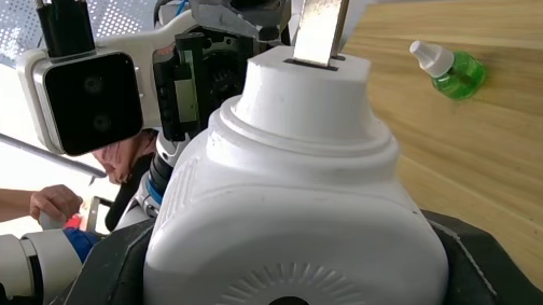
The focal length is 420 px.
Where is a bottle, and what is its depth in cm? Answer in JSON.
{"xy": [456, 71], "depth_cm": 42.5}
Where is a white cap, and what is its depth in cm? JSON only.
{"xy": [434, 59], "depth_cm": 41.0}
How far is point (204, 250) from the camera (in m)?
0.069
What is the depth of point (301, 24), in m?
0.079
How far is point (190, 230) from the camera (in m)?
0.068
